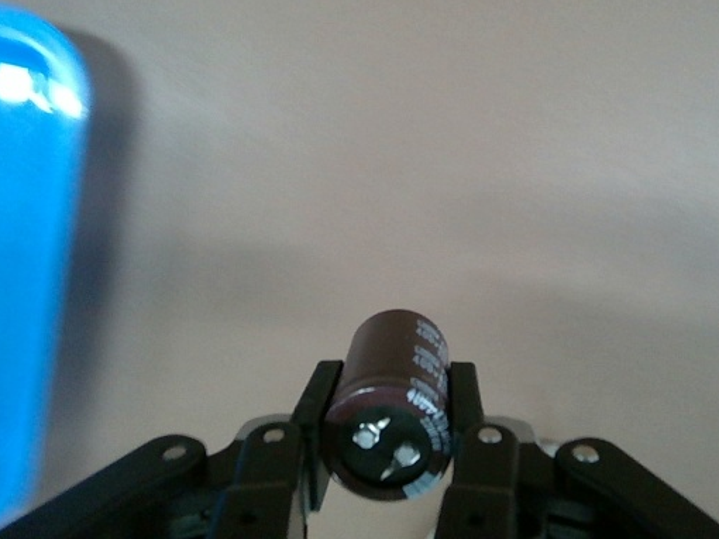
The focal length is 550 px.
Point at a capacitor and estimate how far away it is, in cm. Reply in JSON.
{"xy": [388, 440], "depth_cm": 11.9}
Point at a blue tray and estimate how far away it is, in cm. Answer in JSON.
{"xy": [31, 93], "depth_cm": 28.1}
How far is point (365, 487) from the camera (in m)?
0.121
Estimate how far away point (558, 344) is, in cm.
30.4
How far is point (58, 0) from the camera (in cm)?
27.8
